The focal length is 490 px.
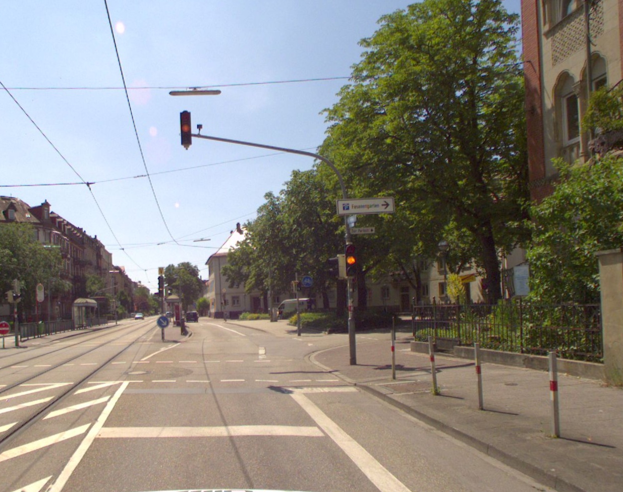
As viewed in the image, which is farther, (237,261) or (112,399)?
(237,261)

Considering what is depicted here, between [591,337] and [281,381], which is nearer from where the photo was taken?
[591,337]

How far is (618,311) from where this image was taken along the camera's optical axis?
8.63 metres

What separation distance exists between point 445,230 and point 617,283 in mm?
32437

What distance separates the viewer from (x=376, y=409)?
7605mm

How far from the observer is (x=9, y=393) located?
8.29 metres

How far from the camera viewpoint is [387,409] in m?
7.67

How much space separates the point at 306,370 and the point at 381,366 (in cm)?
185

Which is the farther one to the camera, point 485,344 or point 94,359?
point 94,359

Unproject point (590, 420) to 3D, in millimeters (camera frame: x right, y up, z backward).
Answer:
(3175, -2069, -6430)

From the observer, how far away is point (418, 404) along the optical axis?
7614mm

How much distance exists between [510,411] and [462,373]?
12.0 ft

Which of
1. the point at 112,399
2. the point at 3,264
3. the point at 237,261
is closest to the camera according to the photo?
the point at 112,399

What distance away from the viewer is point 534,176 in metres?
19.4

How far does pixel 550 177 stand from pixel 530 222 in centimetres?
941

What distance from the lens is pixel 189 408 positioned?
282 inches

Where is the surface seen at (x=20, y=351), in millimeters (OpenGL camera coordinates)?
(-13631, -4763, -20203)

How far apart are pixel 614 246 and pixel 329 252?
71.9 feet

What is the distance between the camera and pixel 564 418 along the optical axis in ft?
21.4

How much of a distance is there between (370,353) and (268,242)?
18.4 meters

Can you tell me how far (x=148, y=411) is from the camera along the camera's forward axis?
691 centimetres

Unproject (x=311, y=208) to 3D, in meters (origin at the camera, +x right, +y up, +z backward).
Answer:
(-0.37, 2.18, -31.07)

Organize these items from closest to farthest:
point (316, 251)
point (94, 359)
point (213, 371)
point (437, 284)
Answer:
point (213, 371)
point (94, 359)
point (316, 251)
point (437, 284)
